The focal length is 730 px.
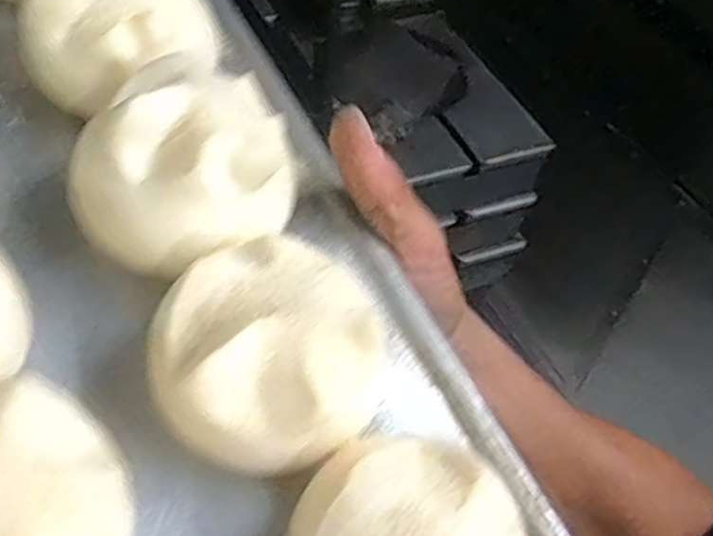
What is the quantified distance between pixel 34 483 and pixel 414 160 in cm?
88.1

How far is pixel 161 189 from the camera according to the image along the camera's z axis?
0.217 metres

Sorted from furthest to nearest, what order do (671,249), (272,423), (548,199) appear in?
(548,199)
(671,249)
(272,423)

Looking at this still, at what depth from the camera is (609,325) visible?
1.429 m

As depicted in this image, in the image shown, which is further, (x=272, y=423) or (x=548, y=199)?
(x=548, y=199)

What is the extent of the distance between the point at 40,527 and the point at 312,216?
150 millimetres

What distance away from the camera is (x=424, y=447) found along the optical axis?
0.201 metres

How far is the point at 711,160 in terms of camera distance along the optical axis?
3.343 feet

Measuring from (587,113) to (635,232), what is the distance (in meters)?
0.224

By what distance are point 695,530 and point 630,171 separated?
91.1 centimetres

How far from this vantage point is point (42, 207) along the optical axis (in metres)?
0.250

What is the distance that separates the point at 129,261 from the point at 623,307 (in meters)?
1.288

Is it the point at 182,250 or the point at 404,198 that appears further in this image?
the point at 404,198

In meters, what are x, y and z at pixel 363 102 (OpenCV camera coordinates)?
(0.009, -0.227, 1.004)

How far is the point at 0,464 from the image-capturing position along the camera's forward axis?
163 millimetres

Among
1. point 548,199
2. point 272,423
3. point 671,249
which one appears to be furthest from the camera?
point 548,199

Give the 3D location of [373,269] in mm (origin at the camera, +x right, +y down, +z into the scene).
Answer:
(6, 1, 270)

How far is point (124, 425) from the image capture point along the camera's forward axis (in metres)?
0.220

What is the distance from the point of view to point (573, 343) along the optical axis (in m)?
1.520

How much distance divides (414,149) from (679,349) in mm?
688

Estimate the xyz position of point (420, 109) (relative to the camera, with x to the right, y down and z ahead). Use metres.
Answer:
(0.090, -0.223, 1.026)

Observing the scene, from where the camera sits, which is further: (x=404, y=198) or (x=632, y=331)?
(x=632, y=331)

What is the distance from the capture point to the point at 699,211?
1.101m
